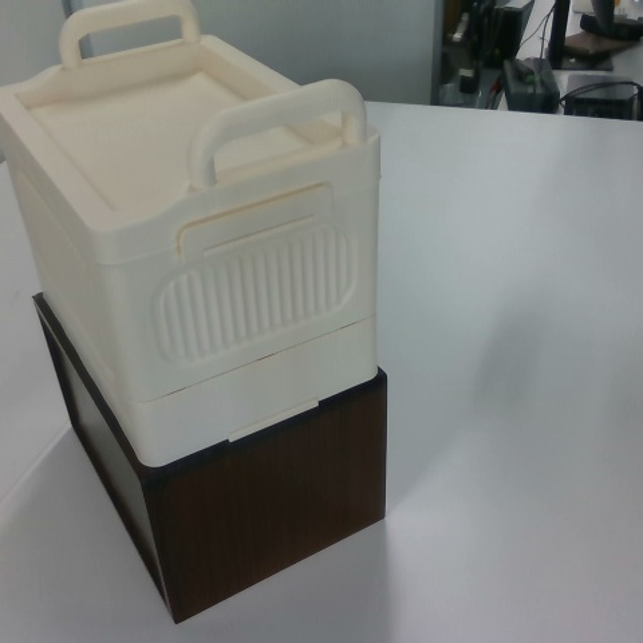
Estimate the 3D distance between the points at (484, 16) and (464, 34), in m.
0.038
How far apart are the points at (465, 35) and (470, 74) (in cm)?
6.8
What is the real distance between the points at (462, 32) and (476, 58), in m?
0.056
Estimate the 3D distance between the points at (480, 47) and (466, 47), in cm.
4.1
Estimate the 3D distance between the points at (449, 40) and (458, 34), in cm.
1.3
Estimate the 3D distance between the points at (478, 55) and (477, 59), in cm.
0.5
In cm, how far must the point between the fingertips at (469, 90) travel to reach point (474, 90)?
1.5
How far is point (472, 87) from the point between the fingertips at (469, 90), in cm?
1.5
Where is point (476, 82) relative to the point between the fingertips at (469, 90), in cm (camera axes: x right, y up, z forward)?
0.4, 0.5, -2.0
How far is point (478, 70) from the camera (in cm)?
106.5
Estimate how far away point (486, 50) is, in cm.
105.7
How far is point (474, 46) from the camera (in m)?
1.029
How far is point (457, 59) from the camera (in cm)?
103.4
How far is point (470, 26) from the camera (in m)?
0.991
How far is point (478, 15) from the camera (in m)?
0.994
